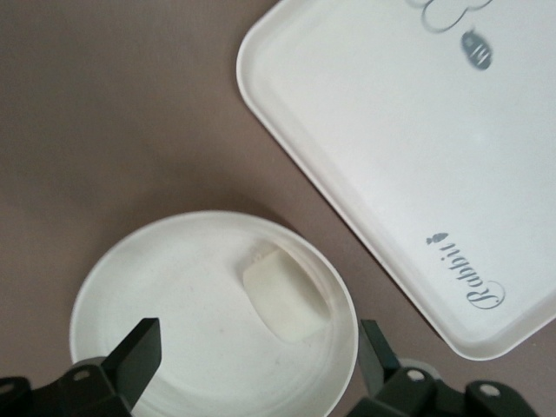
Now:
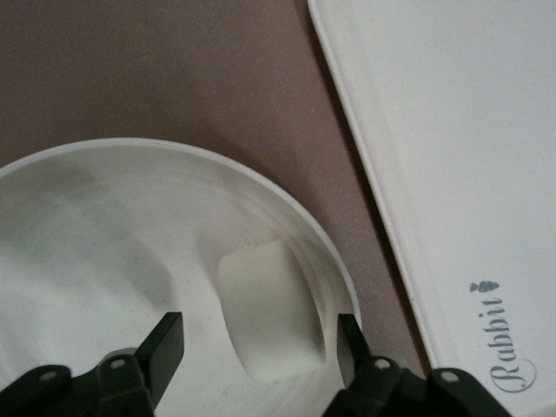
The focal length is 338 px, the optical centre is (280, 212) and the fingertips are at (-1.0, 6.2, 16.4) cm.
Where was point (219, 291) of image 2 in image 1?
[248, 293]
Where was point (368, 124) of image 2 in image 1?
[311, 158]
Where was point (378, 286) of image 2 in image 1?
[360, 259]
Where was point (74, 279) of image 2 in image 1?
[158, 312]
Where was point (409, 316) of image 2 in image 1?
[387, 274]
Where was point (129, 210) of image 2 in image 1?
[179, 260]
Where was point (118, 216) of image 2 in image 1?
[173, 265]
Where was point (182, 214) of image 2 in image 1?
[211, 252]
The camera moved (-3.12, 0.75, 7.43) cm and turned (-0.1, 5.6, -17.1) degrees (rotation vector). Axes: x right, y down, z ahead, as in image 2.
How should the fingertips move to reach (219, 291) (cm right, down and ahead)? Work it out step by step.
Match in image 1: (248, 293)
Lens distortion: small
Corrected for the turn = (248, 293) rotated by (0.1, -5.6, 17.1) degrees = (192, 276)
Parallax in x = 192 - 219 = -27 px
Pixels from centre = 192 - 280 = -88 px
Depth = (focal length * move right - pixels from centre * move ahead) / parallax = (338 * (-3.12) - (-88) * 7.43) / (-27) = (-1054.56 - (-653.84)) / (-27) = -400.72 / (-27) = 14.8 cm
Right of the camera = (x - centre x) * depth / focal length = (219 - 280) * 14.8 / 338 = -2.7 cm
Down from the camera = (y - centre y) * depth / focal length = (291 - 212) * 14.8 / 338 = 3.5 cm
Offset = (right, down, depth) - fingertips = (-2.7, 3.5, 14.8) - (-1.0, 6.2, 16.4) = (-1.7, -2.7, -1.6) cm
Would closing now pinch that exact spot? no
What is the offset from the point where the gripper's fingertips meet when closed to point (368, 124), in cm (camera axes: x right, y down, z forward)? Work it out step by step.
Match in image 1: (311, 158)
Lens distortion: small
Corrected for the turn = (311, 158) rotated by (0.1, -5.6, 17.1) degrees = (293, 164)
Parallax in x = 293 - 368 = -75 px
Pixels from centre = 293 - 280 = 13 px
Depth = (focal length * move right - pixels from centre * move ahead) / parallax = (338 * (-3.12) - 13 * 7.43) / (-75) = (-1054.56 - 96.59) / (-75) = -1151.15 / (-75) = 15.3 cm
Right of the camera = (x - centre x) * depth / focal length = (368 - 280) * 15.3 / 338 = 4.0 cm
Down from the camera = (y - centre y) * depth / focal length = (124 - 212) * 15.3 / 338 = -4.0 cm
Offset = (right, down, depth) - fingertips = (4.0, -4.0, 15.3) - (-1.0, 6.2, 16.4) = (5.0, -10.2, -1.1) cm
Would closing now pinch that exact spot? no
